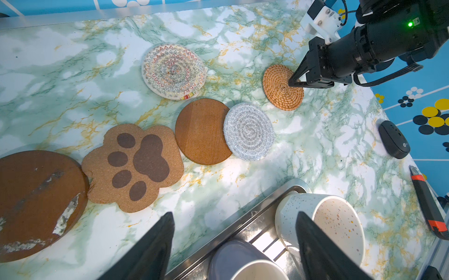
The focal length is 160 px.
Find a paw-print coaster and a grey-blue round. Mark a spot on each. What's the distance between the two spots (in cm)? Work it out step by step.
Paw-print coaster: at (136, 167), depth: about 22.5 cm
Grey-blue round: at (249, 131), depth: about 29.1 cm
Gap in the image plane: about 17.7 cm
Depth gap = 29.1 - 22.5 = 6.6 cm
Total distance = sqrt(gap in the image plane^2 + depth gap^2) = sqrt(17.7^2 + 6.6^2) = 18.9 cm
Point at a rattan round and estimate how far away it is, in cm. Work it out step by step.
Location: (280, 93)
Edge pixels: (269, 67), (294, 109)
Size in pixels = sqrt((294 - 269)^2 + (109 - 67)^2) = 49 px
True size: about 10.7 cm
Depth = focal length * true size / size in pixels = 160 * 10.7 / 49 = 34.9 cm
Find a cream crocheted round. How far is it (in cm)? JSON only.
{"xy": [173, 70], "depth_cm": 28.1}
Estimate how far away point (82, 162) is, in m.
0.21
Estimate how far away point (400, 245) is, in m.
0.35
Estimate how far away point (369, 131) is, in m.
0.42
